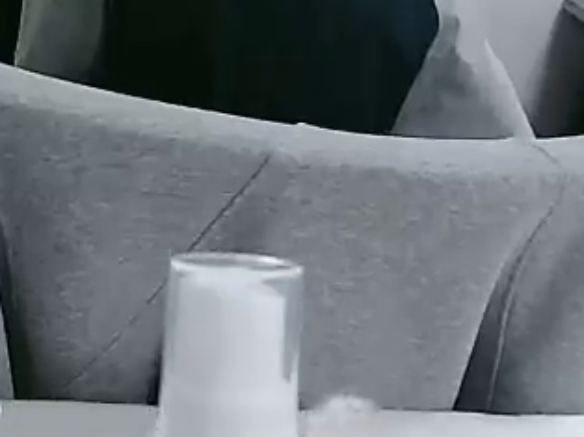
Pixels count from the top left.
Depth-wise, the spot at pixel (263, 242) or the spot at pixel (577, 395): which comes first?
The spot at pixel (263, 242)

Range to the spot at pixel (583, 391) in centimeters?
61.0 cm

How far does the camera sit from the spot at pixel (521, 199) in centimeters?
53.2 cm

how far the spot at pixel (562, 385) from the spot at pixel (549, 45)
Use centimeters.
180.8 cm

Let me check the distance from the spot at pixel (10, 380) to the spot at pixel (577, 395). Use centimeters.
39.7 cm

